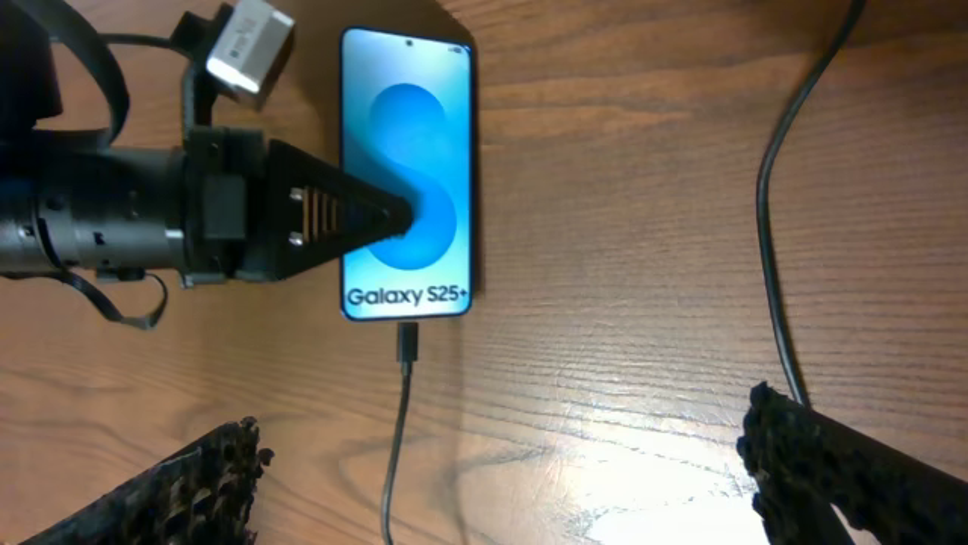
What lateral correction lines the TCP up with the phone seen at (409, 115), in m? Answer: 0.041 metres left
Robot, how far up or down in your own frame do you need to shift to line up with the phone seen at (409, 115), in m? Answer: 0.036 metres up
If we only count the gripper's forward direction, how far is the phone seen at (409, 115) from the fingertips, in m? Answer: 0.212 metres
